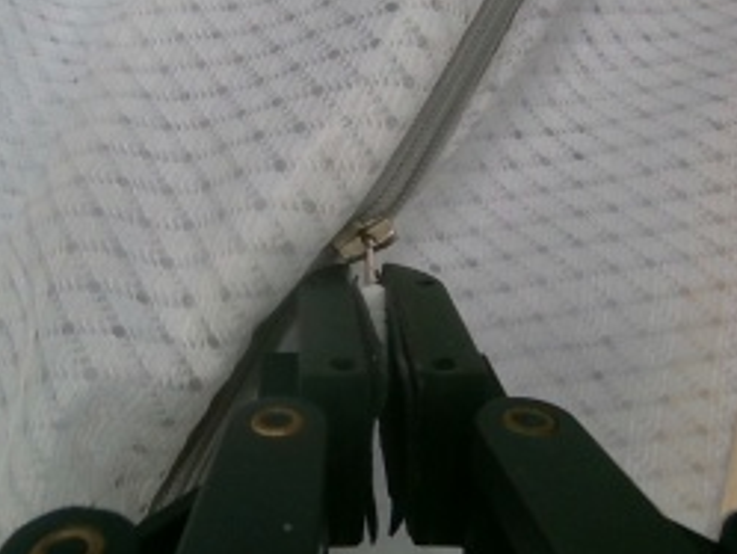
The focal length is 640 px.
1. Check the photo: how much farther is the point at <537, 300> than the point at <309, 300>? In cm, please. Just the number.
5.3
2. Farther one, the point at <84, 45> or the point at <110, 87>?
point at <84, 45>
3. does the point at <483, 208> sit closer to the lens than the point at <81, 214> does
Nope.
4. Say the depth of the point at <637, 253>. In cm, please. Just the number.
15.8
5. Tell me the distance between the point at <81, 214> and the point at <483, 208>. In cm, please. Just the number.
8.6
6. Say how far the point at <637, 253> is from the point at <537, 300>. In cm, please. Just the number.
2.9
